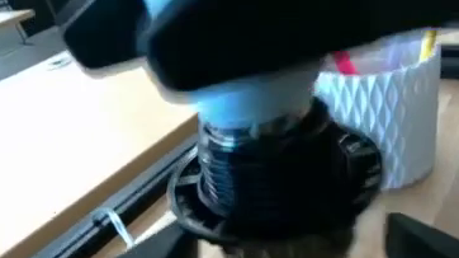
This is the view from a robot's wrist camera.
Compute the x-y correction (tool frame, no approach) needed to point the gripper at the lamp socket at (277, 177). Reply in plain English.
The offset is 1 cm to the left and 2 cm up.
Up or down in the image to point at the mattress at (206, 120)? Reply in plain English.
I can't tell, because I don't see any mattress.
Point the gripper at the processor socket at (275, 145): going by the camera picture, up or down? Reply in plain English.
No processor socket in view, so I can't say.
